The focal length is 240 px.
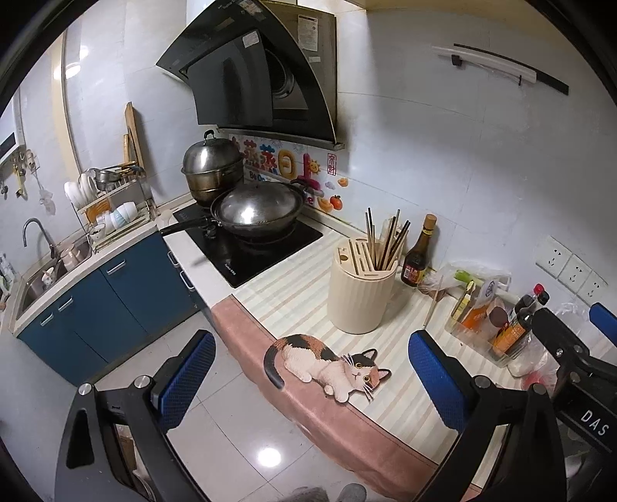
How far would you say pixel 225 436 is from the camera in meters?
0.944

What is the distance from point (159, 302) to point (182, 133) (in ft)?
3.339

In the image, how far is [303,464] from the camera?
0.852 meters

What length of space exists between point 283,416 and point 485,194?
1.293 meters

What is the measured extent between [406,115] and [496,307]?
0.564 meters

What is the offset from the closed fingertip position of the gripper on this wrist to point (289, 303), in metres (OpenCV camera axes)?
(-0.058, 0.082, 0.536)

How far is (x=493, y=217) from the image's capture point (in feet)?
1.545

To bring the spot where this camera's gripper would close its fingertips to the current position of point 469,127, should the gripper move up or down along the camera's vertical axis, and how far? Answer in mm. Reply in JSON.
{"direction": "up", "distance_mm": 359}

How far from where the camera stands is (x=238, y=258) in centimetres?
81.1

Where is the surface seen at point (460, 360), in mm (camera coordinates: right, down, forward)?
(404, 261, 501)

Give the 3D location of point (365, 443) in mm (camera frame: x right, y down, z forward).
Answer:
(115, 375, 376)

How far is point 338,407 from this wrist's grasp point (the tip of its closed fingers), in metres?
0.425

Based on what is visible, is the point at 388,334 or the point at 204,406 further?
the point at 204,406

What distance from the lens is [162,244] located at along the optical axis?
1.121 m

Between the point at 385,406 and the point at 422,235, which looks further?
the point at 422,235

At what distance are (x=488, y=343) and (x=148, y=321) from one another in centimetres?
172.7

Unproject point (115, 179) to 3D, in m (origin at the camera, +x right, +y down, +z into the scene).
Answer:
(-0.980, -0.417, 0.830)

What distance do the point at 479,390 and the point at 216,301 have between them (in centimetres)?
70.5

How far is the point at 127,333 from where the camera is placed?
1139 mm

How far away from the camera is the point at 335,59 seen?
52.3cm

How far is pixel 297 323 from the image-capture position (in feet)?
2.017

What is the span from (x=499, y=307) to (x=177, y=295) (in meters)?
1.633

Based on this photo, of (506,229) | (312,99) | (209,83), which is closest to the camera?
(506,229)

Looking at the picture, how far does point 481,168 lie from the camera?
1.430ft

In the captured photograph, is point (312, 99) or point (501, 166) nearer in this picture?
point (501, 166)

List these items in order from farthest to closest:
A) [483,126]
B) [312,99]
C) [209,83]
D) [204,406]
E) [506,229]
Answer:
[204,406]
[209,83]
[312,99]
[506,229]
[483,126]

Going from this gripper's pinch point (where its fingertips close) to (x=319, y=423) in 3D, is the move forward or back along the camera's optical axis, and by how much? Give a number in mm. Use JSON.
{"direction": "forward", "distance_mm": 289}
